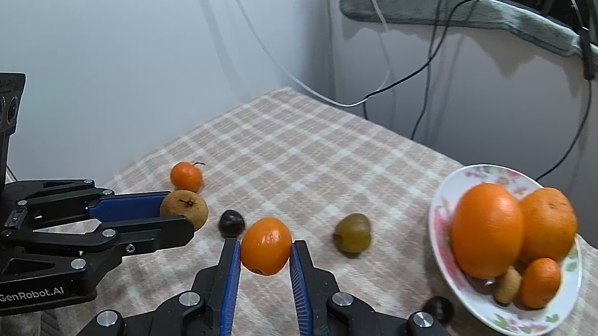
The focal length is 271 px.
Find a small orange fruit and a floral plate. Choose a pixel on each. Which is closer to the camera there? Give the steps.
Small orange fruit: pixel (265, 246), depth ≈ 11.7 cm
Floral plate: pixel (461, 183), depth ≈ 20.3 cm
Comparison: 11.7 < 20.3
Closer to the camera: small orange fruit
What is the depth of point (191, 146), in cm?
37.5
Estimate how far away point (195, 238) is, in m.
0.25
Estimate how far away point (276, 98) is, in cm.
44.0
